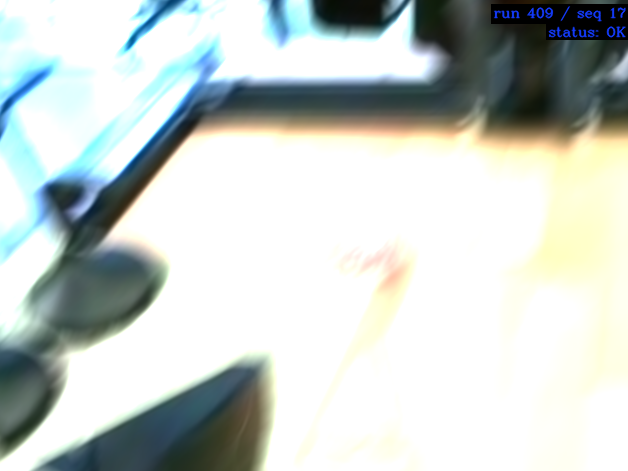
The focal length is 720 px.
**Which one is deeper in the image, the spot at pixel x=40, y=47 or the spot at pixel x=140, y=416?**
spot at pixel x=40, y=47

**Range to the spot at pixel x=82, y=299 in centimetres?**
36

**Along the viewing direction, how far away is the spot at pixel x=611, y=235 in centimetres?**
53

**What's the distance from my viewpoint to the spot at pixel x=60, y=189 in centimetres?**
70

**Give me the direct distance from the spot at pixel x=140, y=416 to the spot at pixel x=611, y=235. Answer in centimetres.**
52

